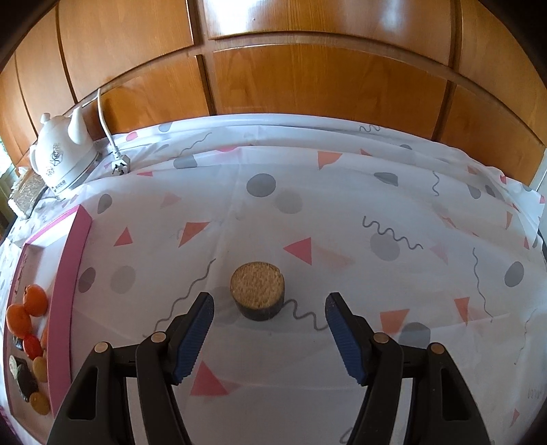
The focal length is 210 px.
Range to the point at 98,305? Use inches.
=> 5.6
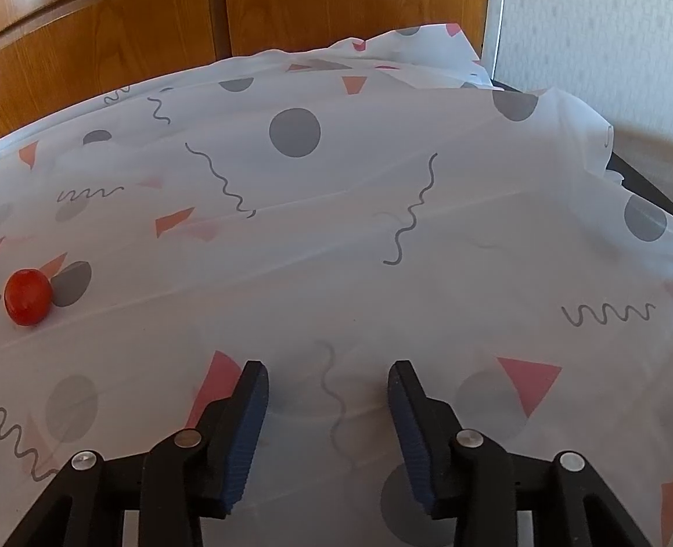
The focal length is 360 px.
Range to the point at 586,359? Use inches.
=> 4.9
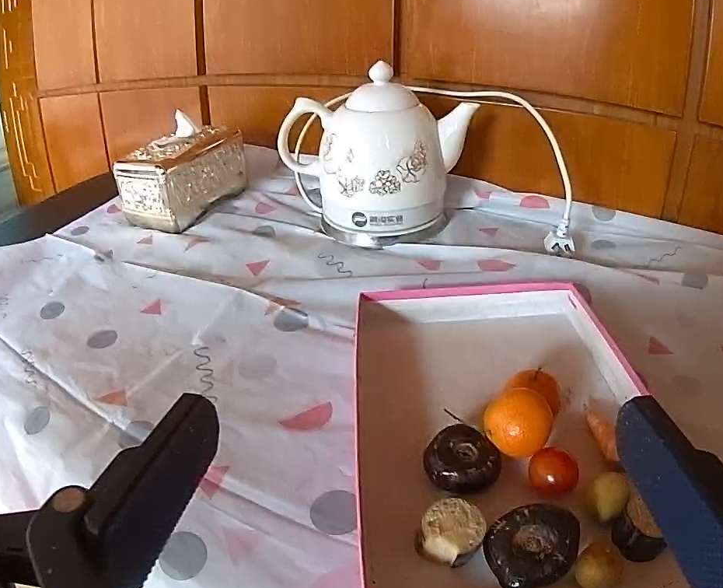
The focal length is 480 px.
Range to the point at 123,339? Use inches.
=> 15.8
